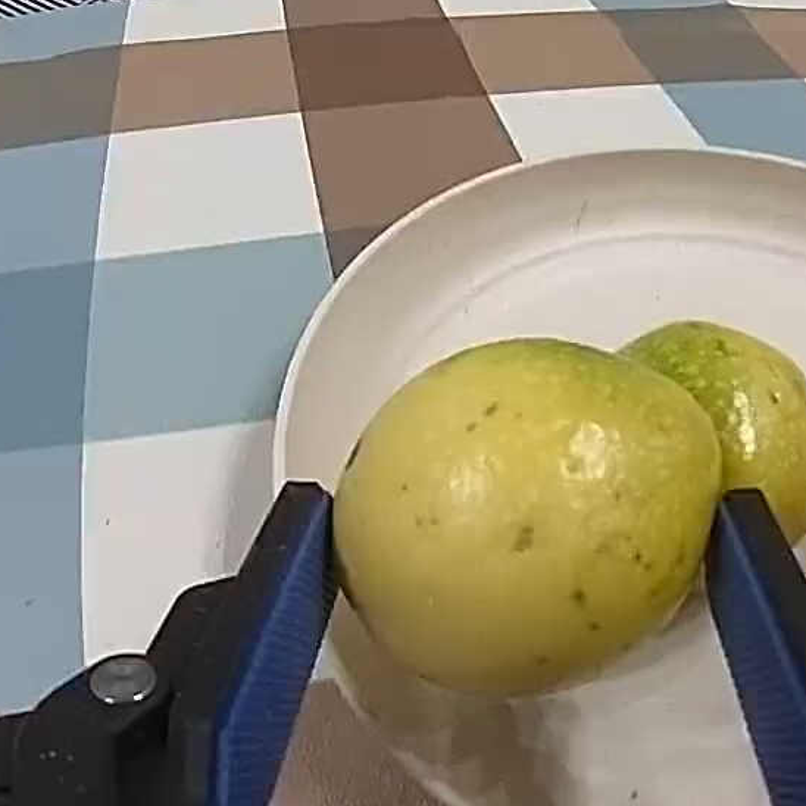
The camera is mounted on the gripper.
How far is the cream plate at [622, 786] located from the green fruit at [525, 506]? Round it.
That's roughly 9 centimetres.
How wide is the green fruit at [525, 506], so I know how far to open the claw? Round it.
About 5 centimetres, judging by the image.
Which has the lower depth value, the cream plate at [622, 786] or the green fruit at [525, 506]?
The green fruit is nearer the lens.
